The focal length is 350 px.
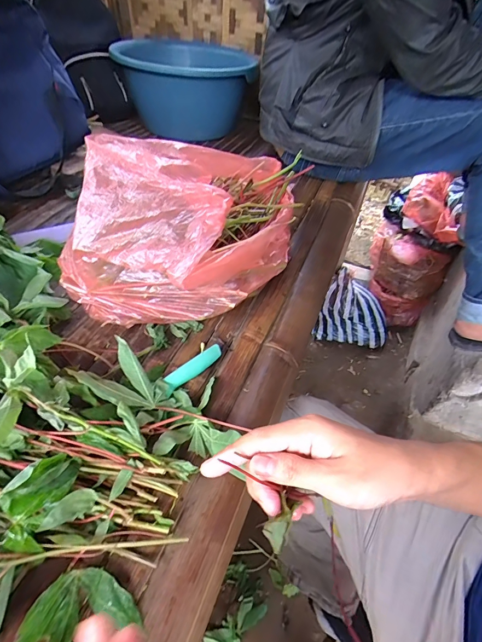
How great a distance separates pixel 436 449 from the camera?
0.850ft

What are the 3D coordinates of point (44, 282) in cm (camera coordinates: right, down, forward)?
(-28.5, -5.5, 51.1)

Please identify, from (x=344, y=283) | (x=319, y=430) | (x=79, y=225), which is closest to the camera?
(x=319, y=430)

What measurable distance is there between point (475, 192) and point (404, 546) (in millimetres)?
724

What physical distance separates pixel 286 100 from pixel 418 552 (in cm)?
80.9

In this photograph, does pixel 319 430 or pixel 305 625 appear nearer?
pixel 319 430

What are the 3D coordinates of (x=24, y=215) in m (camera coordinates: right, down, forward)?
(-0.420, -0.203, 0.689)

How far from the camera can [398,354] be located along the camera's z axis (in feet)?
4.220

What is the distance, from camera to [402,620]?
33.0cm

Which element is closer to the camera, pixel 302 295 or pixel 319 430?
pixel 319 430

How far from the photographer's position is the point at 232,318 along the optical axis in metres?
0.528

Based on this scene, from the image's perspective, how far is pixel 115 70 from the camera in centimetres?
96.4

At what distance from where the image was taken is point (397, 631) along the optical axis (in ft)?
1.070

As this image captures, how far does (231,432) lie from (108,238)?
24.5 cm

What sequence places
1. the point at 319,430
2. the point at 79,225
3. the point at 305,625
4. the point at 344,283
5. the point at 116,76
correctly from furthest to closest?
the point at 344,283, the point at 116,76, the point at 305,625, the point at 79,225, the point at 319,430

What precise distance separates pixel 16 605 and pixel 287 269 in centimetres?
53.2

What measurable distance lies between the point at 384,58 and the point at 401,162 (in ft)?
0.654

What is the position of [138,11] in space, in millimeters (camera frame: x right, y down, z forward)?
(-303, -912, 1076)

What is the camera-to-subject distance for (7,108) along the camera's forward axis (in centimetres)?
68.4

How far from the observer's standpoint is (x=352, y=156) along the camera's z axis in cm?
75.5

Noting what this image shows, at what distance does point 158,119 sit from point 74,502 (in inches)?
36.88

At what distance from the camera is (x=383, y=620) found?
13.26 inches

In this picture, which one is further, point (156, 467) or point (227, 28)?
point (227, 28)
